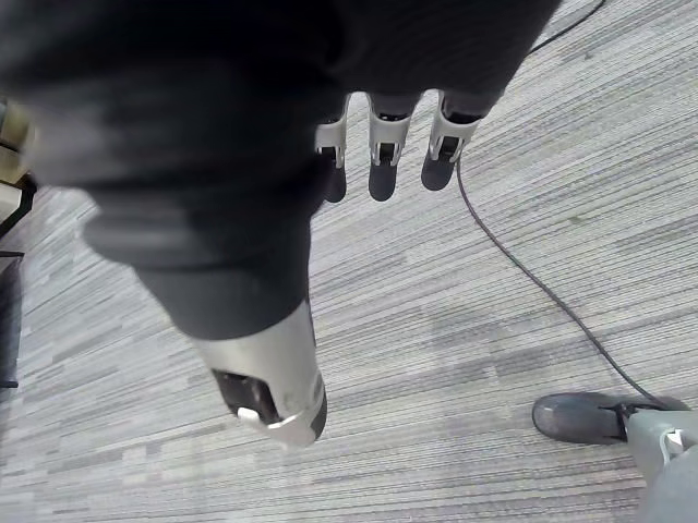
Question: Where along the depth axis is the spot at pixel 639,305, counting from the camera (millimetres)?
Answer: Around 455 mm.

Question: What is the distance between the camera and the spot at pixel 414,374 (millimetres)?
Answer: It's roughly 577 mm from the lens.

Question: Guess how far the spot at pixel 244,371 is from the lens. Measure in millimetres.
Answer: Its depth is about 65 mm.

Question: I want to know how far the spot at pixel 419,232 is from the camera. Measure in millimetres.
Answer: About 638 mm from the camera.

Question: From the spot at pixel 414,374, how far is the spot at pixel 639,305 (millimetres)?
Answer: That's roughly 339 mm.

Question: What's the depth of the spot at pixel 685,189 in this frame (millimetres)?
Answer: Approximately 461 mm.

Question: What's the depth to the spot at pixel 660,366 (millimetres)?
Answer: 427 mm from the camera.

Question: Camera-to-spot at pixel 594,449 range (millimetres)?
Answer: Its depth is about 440 mm.

